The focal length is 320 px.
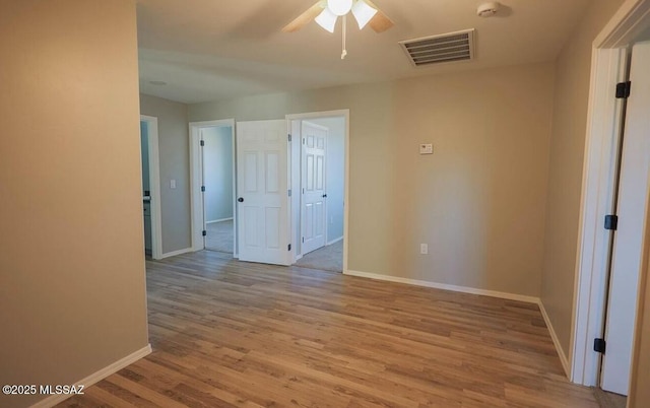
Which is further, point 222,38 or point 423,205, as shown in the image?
point 423,205

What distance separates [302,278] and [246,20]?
2810 millimetres

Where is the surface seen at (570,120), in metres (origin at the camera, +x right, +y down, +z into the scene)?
(1.82, -0.62, 2.37)

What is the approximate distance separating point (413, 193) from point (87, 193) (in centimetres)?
301

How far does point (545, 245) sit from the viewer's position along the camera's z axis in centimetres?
306

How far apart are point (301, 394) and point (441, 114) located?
300 cm

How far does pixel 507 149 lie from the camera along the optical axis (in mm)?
3230

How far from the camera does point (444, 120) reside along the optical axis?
3467mm

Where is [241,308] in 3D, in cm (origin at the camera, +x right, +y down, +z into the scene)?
(-81, 100, 307)

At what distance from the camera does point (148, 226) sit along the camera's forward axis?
5.04 meters

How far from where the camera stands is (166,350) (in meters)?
2.32

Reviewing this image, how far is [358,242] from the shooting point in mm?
4039

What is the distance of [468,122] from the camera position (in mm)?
3367

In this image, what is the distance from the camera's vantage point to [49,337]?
1727mm

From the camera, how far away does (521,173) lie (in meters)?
3.19

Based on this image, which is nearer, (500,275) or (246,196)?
(500,275)

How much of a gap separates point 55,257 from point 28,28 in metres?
1.17

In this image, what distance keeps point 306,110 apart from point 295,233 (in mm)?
1736

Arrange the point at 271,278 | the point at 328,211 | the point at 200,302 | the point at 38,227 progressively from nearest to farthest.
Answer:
the point at 38,227 < the point at 200,302 < the point at 271,278 < the point at 328,211

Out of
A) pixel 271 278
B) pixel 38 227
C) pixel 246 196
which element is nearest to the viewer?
pixel 38 227

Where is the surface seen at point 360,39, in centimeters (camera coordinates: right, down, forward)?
(29, -134, 259)

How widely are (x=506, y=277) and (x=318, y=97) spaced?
3020mm

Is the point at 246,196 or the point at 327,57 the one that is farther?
the point at 246,196
